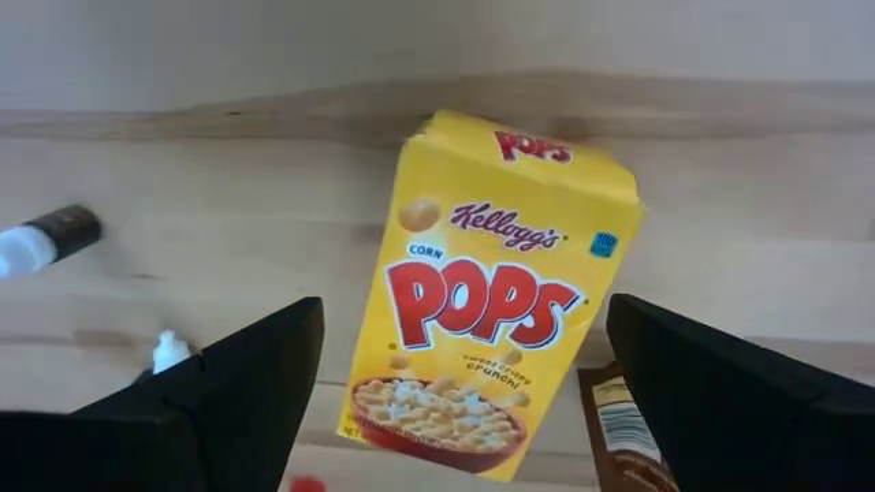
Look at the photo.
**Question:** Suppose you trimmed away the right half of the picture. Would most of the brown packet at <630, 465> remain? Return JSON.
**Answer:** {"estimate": "no"}

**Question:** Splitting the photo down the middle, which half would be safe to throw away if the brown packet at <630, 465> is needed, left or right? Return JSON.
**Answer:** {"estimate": "left"}

